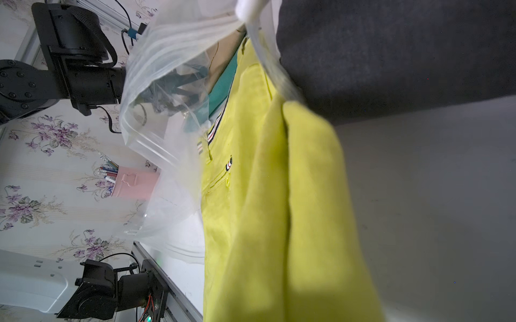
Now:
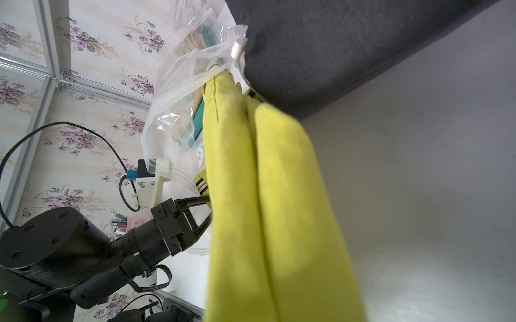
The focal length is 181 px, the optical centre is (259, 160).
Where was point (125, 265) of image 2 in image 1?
moved
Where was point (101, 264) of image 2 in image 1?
moved
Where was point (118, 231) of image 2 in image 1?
[108, 178]
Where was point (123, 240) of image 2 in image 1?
moved
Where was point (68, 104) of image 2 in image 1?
hidden
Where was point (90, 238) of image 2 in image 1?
moved
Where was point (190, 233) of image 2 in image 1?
moved
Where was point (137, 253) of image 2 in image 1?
moved
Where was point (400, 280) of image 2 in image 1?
out of view
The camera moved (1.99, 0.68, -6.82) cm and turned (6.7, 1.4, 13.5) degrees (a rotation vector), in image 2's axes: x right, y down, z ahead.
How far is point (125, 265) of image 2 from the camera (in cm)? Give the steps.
Match in image 1: it moved, so can't triangulate
Estimated depth ≈ 23.2 cm
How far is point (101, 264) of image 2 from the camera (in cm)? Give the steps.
Match in image 1: it moved, so can't triangulate
Estimated depth ≈ 21.5 cm
